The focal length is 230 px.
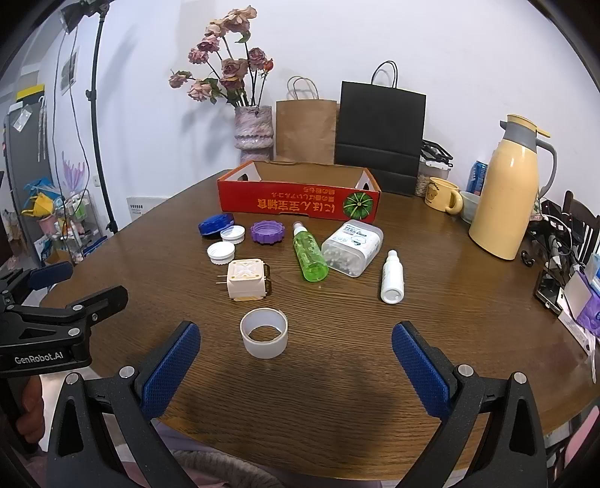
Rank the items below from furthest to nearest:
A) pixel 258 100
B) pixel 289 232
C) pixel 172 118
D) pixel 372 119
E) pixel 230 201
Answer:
pixel 172 118 > pixel 258 100 > pixel 372 119 > pixel 230 201 > pixel 289 232

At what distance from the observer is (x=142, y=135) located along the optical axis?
844 millimetres

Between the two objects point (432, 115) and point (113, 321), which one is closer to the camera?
point (113, 321)

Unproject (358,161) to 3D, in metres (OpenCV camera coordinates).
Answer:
(0.182, -0.276, 0.626)

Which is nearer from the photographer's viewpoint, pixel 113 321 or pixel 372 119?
pixel 113 321

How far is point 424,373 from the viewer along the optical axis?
0.07 meters

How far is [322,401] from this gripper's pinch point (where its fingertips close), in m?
0.10

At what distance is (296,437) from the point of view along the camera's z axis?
0.449ft

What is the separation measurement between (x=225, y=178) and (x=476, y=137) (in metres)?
0.83

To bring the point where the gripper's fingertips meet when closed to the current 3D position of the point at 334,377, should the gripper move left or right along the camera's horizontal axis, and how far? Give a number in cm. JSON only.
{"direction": "right", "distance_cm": 3.3}

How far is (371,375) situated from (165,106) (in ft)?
3.81

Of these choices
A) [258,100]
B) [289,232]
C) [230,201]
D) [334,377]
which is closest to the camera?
[334,377]

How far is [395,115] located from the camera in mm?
524

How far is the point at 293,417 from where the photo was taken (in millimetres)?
152

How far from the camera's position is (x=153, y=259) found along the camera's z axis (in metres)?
0.33

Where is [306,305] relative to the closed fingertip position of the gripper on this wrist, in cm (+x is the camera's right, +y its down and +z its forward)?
(1.1, 2.2, 13.1)

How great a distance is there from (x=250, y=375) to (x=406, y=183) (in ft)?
2.15

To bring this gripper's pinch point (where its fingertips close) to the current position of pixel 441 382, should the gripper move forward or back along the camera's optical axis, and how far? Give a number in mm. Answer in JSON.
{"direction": "back", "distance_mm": 70}

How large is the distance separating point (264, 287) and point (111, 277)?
26.3cm

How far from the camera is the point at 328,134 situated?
64.8cm

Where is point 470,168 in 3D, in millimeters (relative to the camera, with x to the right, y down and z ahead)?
(628, -309, 613)

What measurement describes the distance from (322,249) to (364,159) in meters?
0.44

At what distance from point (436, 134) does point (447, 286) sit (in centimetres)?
60.2

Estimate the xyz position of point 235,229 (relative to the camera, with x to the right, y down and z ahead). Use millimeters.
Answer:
(-102, -42, 374)

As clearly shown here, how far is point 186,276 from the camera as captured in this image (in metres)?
0.29

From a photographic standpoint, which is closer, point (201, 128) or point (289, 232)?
point (289, 232)

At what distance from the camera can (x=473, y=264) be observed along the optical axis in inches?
13.23
